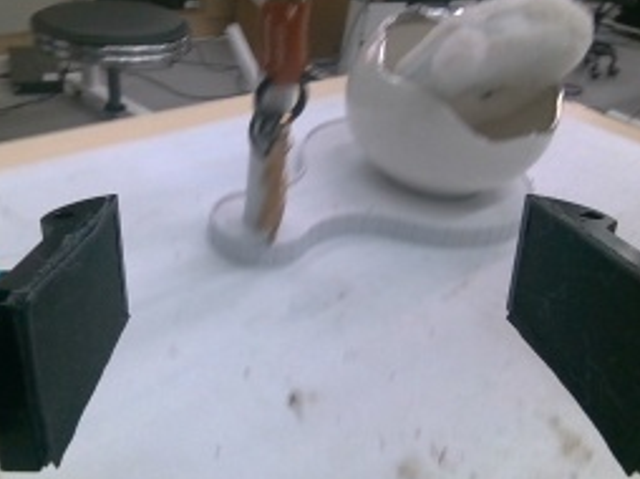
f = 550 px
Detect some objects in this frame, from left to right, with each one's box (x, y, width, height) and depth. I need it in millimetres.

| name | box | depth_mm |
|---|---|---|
| black round stool | [33, 0, 156, 116] | 1001 |
| white round bowl | [345, 10, 217, 187] | 320 |

